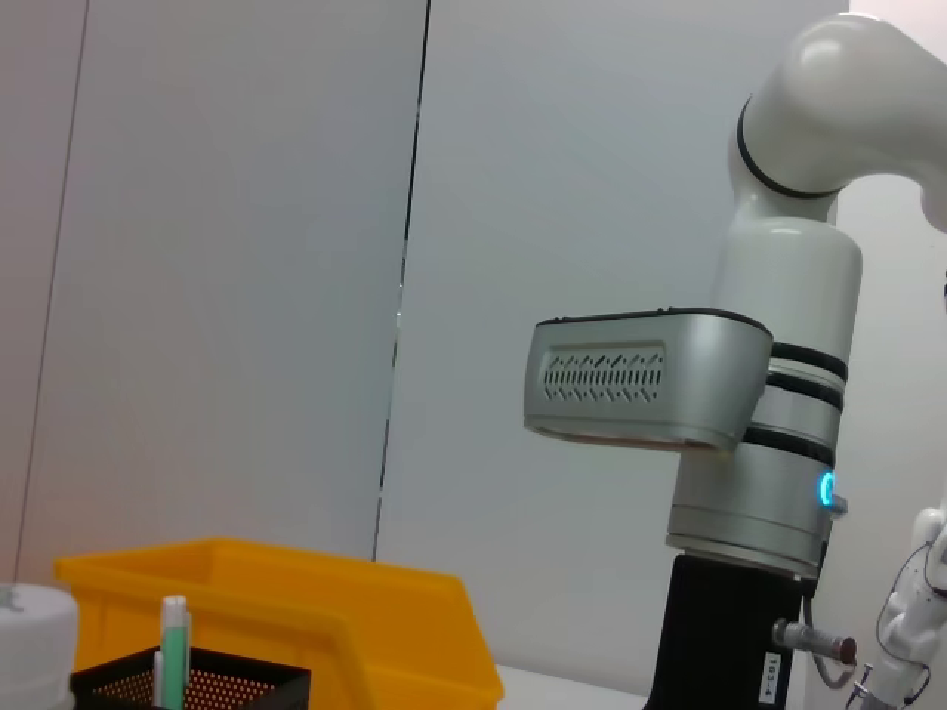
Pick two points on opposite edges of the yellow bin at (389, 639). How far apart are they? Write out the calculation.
True size ~ 23.5 cm
Edges: (73, 592), (492, 659)
Size in pixels = sqrt((492 - 73)**2 + (659 - 592)**2) = 424 px
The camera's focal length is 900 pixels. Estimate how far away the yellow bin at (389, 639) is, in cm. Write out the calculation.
Depth = focal length * true size / size in pixels = 900 * 23.5 / 424 = 49.9 cm
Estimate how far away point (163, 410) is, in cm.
62.7
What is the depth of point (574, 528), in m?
0.81
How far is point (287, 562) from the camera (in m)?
0.58
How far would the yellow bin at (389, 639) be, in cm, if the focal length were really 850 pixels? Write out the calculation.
Depth = focal length * true size / size in pixels = 850 * 23.5 / 424 = 47.1 cm
